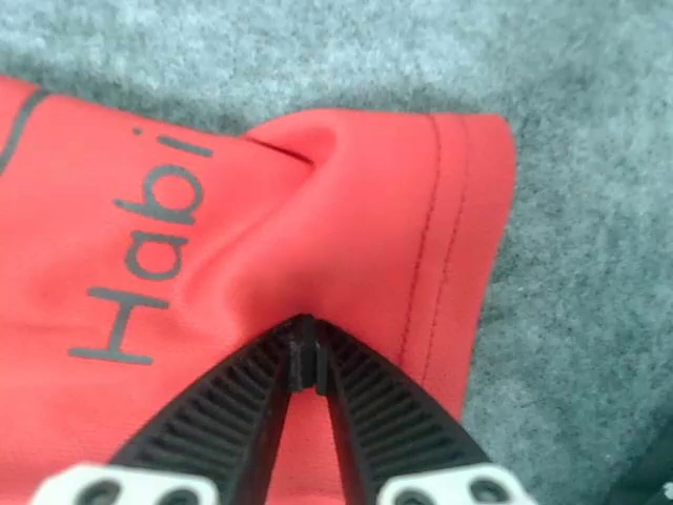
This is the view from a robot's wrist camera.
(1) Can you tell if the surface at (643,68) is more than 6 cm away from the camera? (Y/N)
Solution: Y
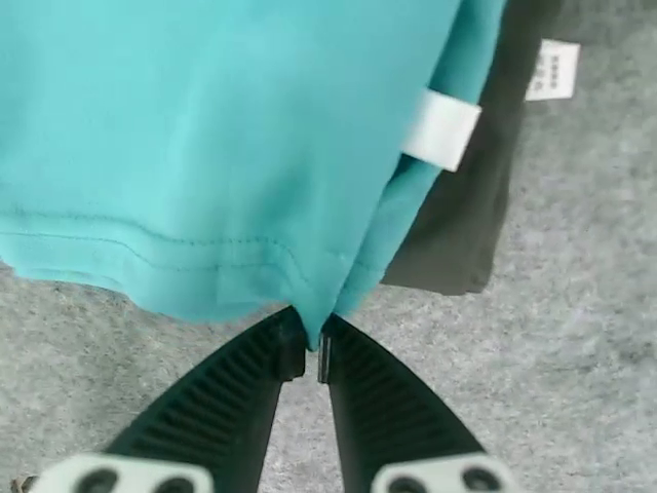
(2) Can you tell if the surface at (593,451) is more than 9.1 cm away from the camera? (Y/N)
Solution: Y
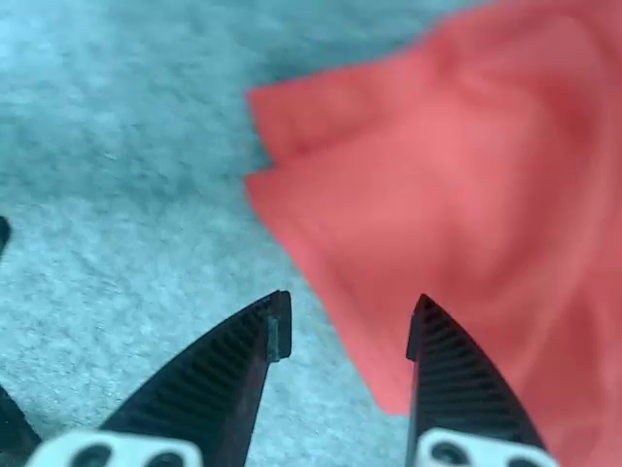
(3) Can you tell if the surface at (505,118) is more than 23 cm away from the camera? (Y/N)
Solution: N
